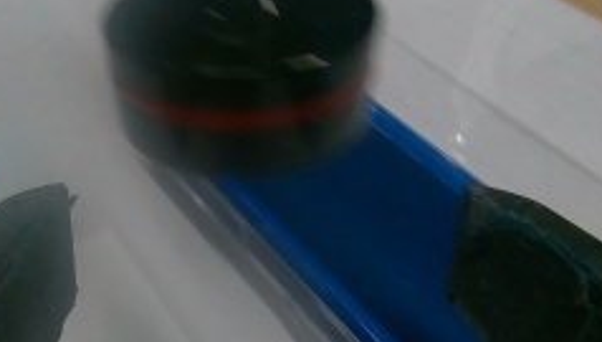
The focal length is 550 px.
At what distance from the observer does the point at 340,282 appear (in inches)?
6.43

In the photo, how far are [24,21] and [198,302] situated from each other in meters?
0.169

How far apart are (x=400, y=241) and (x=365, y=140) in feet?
0.157

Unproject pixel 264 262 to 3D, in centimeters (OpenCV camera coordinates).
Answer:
(-1.2, 2.9, 17.4)

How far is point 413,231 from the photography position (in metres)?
0.186

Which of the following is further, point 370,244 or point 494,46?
point 494,46

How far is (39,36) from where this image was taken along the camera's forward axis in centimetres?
23.9

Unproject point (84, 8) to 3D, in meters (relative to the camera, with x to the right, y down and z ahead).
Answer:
(-0.107, -0.081, 0.264)

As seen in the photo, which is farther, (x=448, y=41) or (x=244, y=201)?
(x=448, y=41)

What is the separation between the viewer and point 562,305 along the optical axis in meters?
0.080

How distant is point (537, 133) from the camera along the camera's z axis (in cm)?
27.4

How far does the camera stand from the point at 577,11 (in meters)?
0.387

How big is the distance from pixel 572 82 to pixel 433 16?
0.082m

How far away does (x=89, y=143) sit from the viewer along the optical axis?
0.200 metres

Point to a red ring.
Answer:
(241, 72)

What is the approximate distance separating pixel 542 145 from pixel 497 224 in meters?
0.189

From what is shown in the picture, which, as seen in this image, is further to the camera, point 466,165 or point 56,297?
point 466,165

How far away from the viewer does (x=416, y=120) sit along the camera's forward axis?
0.259m
